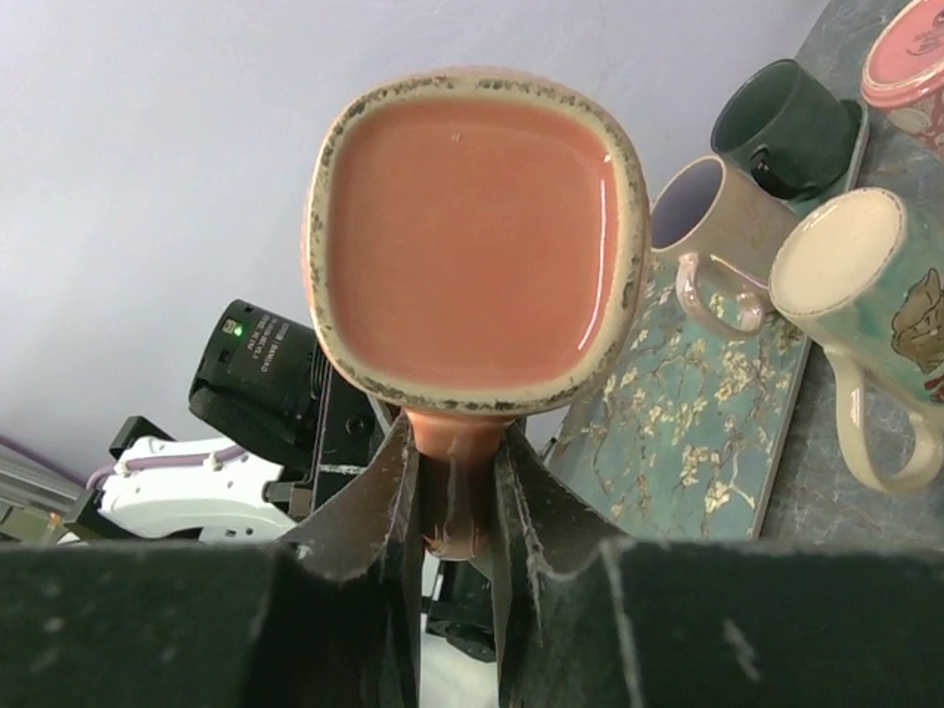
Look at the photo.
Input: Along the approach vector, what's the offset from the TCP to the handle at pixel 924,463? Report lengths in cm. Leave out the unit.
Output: 9.2
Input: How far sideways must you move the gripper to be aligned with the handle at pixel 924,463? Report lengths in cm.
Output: right 25.2
